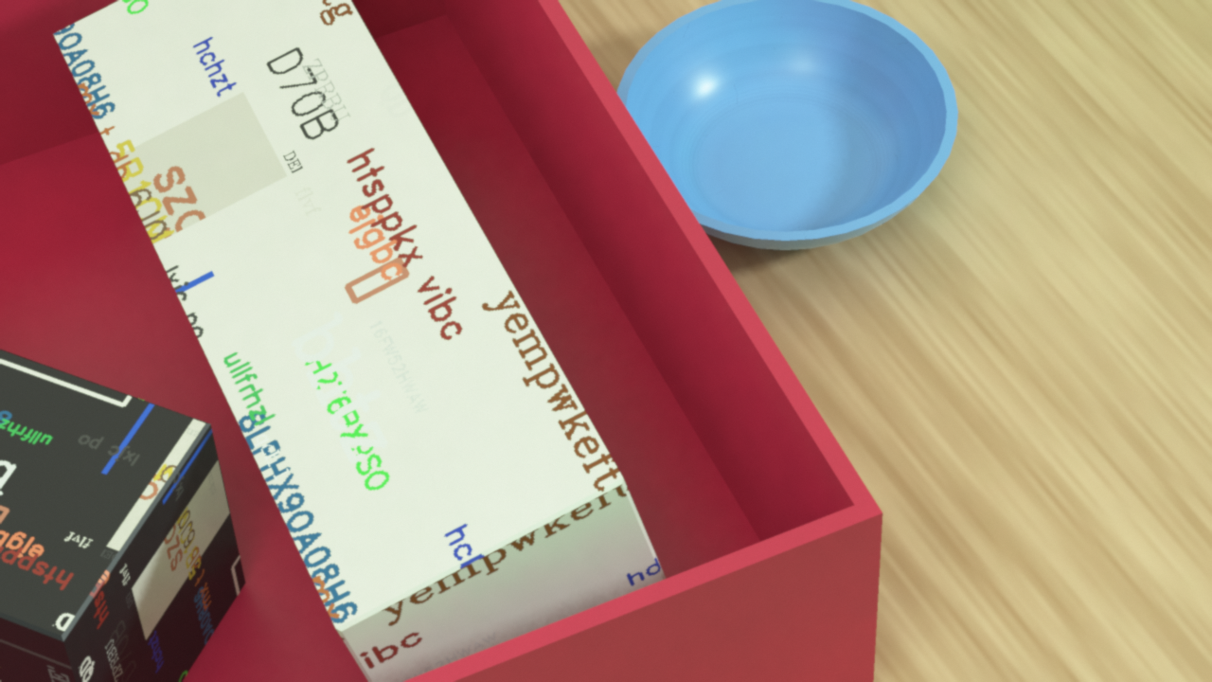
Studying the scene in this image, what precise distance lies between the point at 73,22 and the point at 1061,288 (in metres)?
0.271

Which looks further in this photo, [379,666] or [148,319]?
[148,319]

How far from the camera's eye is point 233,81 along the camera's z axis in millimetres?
760

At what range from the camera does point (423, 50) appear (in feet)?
2.852

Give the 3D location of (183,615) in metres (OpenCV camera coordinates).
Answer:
(-0.099, 0.064, 0.724)

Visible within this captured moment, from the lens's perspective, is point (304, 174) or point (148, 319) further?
point (148, 319)

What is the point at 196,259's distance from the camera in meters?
0.731

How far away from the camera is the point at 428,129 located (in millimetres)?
850

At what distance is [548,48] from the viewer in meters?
0.784

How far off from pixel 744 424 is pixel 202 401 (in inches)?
5.84

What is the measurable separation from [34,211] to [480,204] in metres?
0.121

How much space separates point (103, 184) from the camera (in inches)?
33.11

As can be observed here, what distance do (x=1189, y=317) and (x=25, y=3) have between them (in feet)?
1.033

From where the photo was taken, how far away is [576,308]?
0.807 metres

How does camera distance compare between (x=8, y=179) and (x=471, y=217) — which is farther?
(x=8, y=179)

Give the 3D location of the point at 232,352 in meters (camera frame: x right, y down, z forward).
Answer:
(-0.086, 0.003, 0.713)

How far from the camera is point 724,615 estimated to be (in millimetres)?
675
